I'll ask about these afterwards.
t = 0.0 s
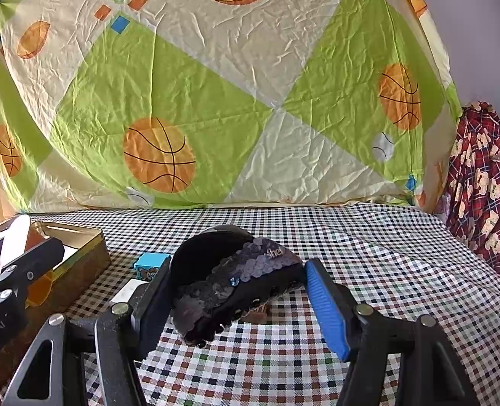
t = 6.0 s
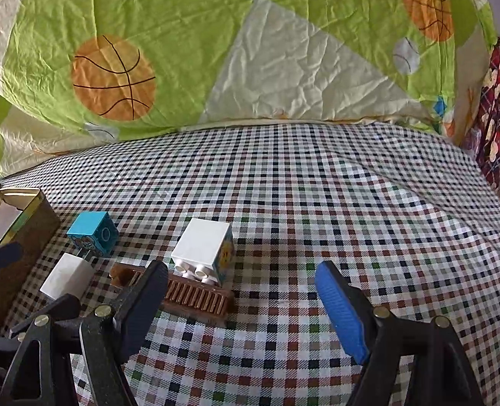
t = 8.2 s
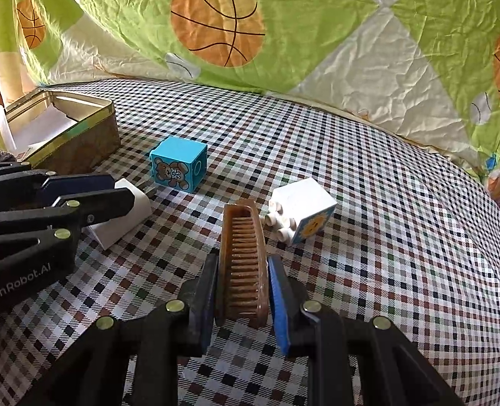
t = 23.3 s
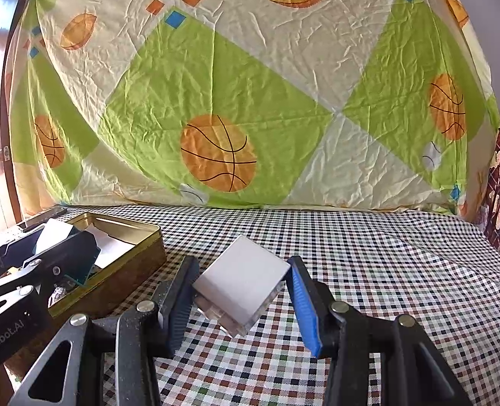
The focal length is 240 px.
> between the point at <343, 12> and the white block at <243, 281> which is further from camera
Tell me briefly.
the point at <343, 12>
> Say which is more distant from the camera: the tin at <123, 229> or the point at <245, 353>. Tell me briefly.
The tin at <123, 229> is the more distant one.
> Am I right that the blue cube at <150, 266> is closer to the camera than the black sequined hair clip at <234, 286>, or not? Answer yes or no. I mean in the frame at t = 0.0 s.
No
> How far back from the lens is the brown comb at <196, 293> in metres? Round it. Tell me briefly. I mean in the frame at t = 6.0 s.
0.14 m.
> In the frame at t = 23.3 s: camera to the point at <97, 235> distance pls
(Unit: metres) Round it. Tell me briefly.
About 0.36 m from the camera.
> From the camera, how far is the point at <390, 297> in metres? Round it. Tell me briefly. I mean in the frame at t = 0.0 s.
Somewhere near 0.22 m.
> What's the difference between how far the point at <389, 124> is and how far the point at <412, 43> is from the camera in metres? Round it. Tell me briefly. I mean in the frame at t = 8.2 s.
Approximately 0.11 m.
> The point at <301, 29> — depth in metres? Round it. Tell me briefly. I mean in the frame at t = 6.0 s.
Looks like 0.26 m.
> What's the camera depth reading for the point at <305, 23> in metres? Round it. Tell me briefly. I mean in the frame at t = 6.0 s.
0.25 m, roughly.
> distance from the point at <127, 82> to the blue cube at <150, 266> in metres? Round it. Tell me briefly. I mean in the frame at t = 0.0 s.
About 0.37 m, straight-line.
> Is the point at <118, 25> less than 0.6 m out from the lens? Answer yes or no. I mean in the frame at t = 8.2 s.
Yes
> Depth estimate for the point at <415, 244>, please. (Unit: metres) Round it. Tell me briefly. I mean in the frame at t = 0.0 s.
The point at <415, 244> sits about 0.33 m away.
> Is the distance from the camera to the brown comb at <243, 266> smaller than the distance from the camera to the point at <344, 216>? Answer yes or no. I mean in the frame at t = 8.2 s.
Yes
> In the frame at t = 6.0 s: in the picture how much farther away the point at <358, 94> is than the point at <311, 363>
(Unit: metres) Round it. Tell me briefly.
About 0.21 m.
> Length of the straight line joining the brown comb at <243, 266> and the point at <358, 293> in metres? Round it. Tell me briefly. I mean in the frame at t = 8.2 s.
Just about 0.09 m.
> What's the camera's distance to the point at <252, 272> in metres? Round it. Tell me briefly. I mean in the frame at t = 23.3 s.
The camera is 0.10 m from the point at <252, 272>.
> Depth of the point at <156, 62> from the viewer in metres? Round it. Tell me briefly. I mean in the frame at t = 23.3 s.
Roughly 0.40 m from the viewpoint.
